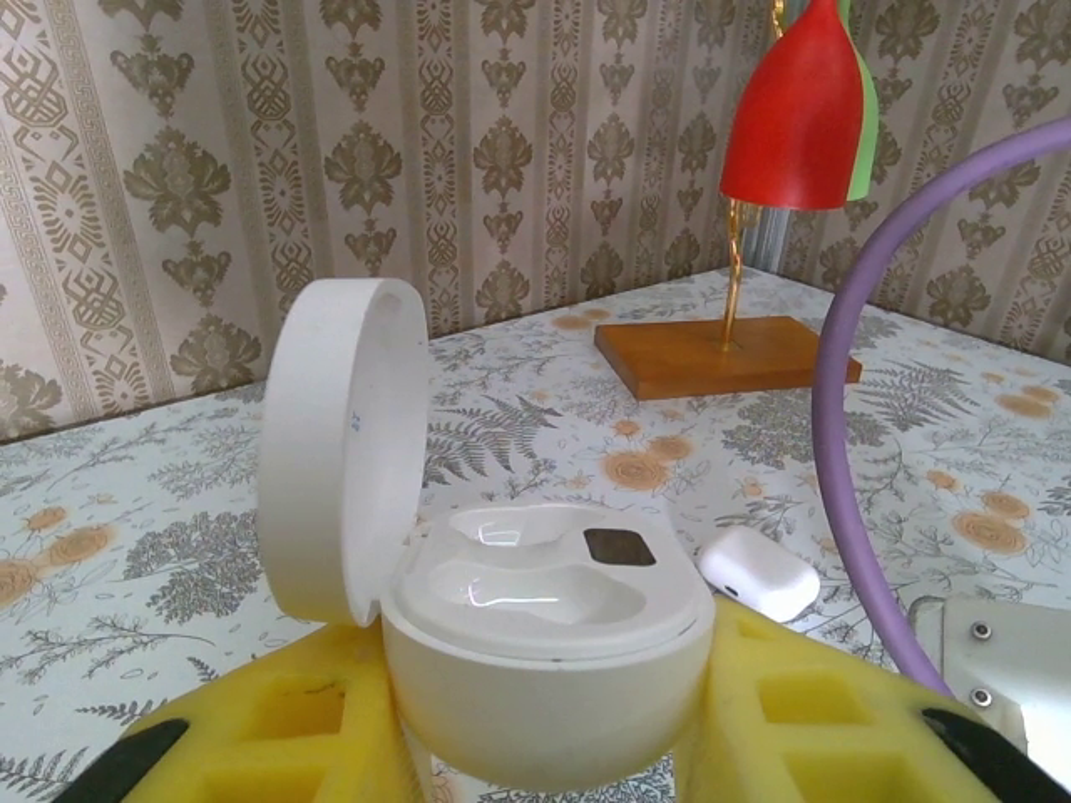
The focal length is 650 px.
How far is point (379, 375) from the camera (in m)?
0.090
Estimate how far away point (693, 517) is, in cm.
40.2
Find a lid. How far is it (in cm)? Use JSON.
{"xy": [343, 435], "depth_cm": 5.7}
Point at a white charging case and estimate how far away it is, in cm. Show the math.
Pixel: (548, 628)
Endpoints: (270, 379), (667, 750)
Size in the image = √((667 - 270)² + (750 - 379)²) = 543 px
Real size ≈ 5.5 cm
Depth = focal length × real size / size in the image = 650 × 5.5 / 543 = 6.6 cm
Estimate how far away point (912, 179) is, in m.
0.746
